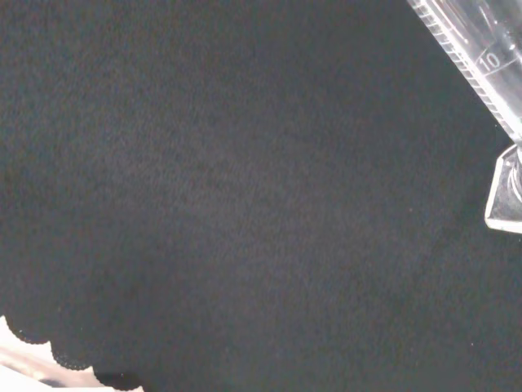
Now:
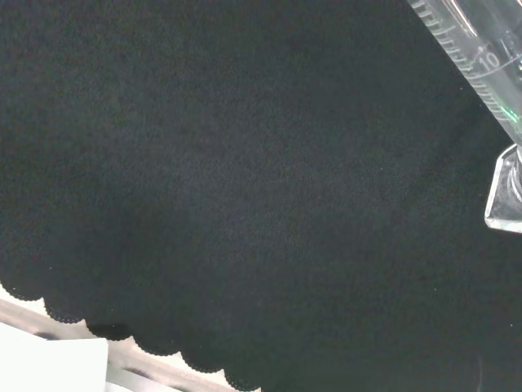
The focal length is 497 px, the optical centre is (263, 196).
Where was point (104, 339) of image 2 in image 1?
[112, 388]
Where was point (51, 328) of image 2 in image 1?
[57, 375]
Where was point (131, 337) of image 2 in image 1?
[140, 387]
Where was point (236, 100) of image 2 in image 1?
[256, 135]
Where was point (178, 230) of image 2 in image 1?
[192, 272]
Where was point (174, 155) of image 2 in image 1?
[190, 192]
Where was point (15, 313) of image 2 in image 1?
[21, 357]
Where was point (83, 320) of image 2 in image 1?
[91, 367]
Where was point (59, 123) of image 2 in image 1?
[74, 158]
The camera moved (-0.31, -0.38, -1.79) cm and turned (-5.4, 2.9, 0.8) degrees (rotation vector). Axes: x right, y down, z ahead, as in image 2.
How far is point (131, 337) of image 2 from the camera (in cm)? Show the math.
Same point in image 1: (140, 387)
Lens distortion: small
With the camera's turn undone = (140, 387) rotated by (5.4, -2.9, -0.8) degrees = (120, 339)
Parallax in x = 120 - 131 = -11 px
Pixels from centre = 120 - 263 = -143 px
Depth = (focal length * move right - pixels from centre * move ahead) / parallax = (497 * (-0.31) - (-143) * (-1.79)) / (-11) = (-154.07 - 255.97) / (-11) = -410.04 / (-11) = 37.3 cm
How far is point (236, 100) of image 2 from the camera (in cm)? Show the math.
Same point in image 1: (256, 135)
Lens distortion: small
With the camera's turn undone = (256, 135) rotated by (5.4, -2.9, -0.8) degrees = (229, 87)
Parallax in y = 87 - 100 = -13 px
Pixels from centre = 87 - 196 = -109 px
Depth = (focal length * move down - pixels from centre * move ahead) / parallax = (497 * (-0.38) - (-109) * (-1.79)) / (-13) = (-188.86 - 195.11) / (-13) = -383.97 / (-13) = 29.5 cm
